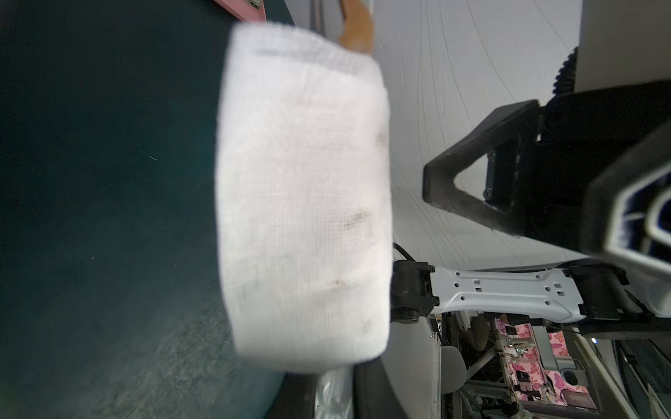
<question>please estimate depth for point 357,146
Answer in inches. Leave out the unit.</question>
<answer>2.5</answer>
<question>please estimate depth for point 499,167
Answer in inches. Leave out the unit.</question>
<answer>5.5</answer>
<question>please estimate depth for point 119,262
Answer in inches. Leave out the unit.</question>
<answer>7.4</answer>
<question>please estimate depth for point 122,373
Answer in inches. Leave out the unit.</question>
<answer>6.9</answer>
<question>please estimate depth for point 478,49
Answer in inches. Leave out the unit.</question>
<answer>17.8</answer>
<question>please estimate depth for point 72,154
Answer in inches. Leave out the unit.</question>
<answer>7.1</answer>
